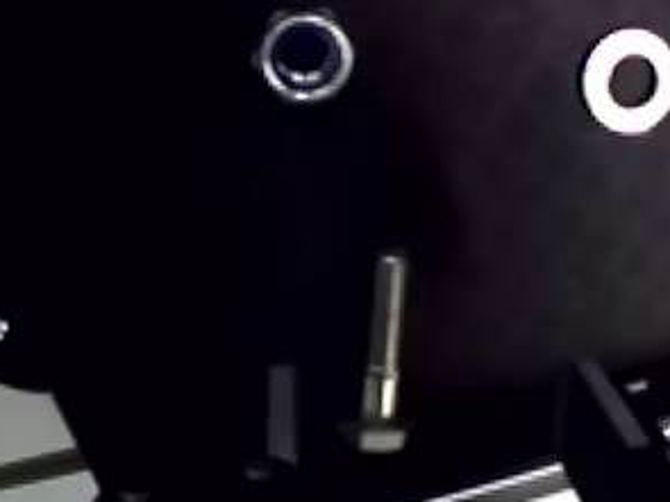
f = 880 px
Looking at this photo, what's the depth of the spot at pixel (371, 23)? 0.177 m
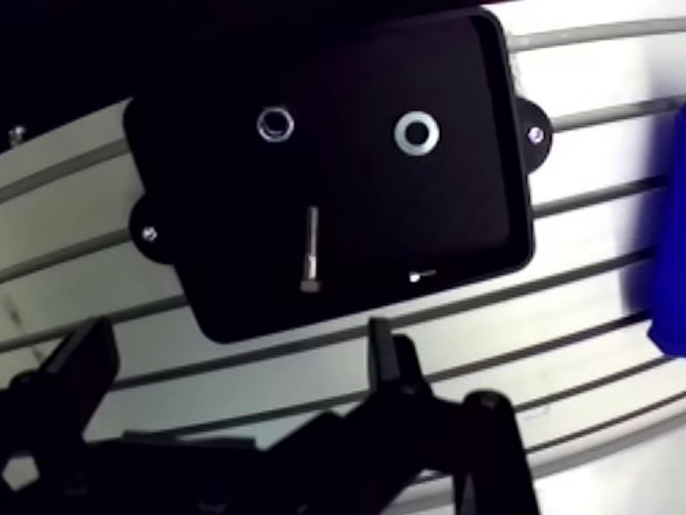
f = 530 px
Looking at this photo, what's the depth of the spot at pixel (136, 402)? 0.340 m
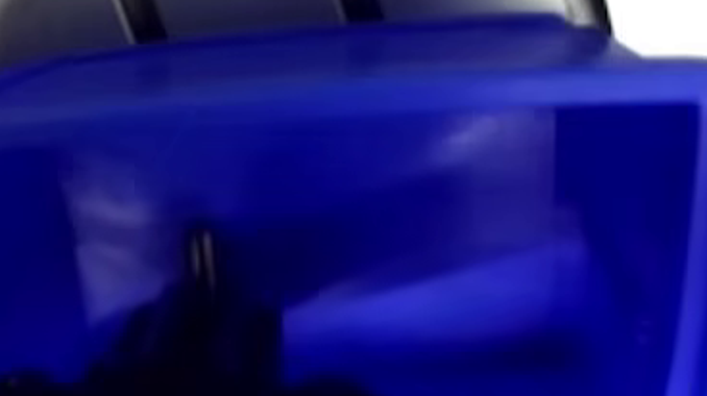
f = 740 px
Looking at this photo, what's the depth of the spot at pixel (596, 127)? 0.149 m
